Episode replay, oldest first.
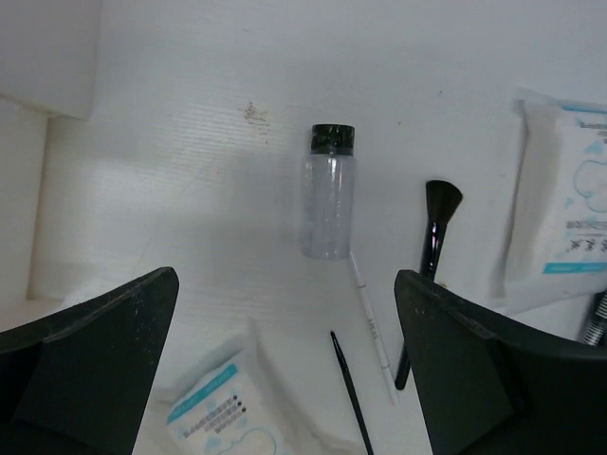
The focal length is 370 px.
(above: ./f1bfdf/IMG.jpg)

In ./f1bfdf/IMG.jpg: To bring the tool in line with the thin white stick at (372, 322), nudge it right.
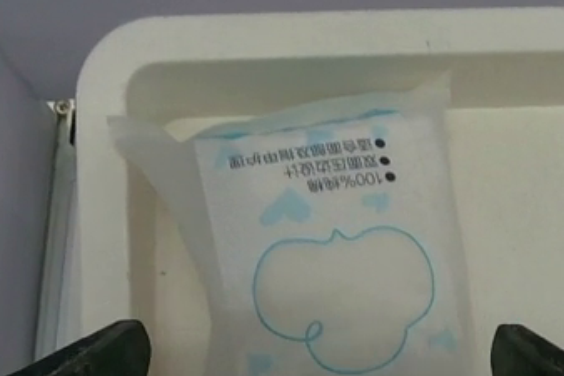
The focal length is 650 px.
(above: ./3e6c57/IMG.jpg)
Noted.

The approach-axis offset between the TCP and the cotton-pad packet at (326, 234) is 3 cm.
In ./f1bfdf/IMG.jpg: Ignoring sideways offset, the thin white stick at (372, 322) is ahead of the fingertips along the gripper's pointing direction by 5 cm.
